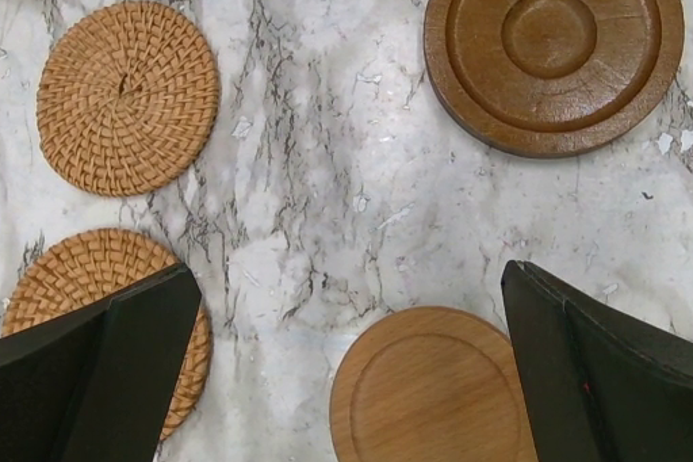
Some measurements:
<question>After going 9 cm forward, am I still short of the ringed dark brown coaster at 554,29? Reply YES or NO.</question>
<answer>YES.</answer>
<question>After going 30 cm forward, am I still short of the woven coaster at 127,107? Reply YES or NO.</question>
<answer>NO.</answer>
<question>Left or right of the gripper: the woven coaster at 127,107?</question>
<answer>left</answer>
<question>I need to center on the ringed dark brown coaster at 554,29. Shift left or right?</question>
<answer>right</answer>
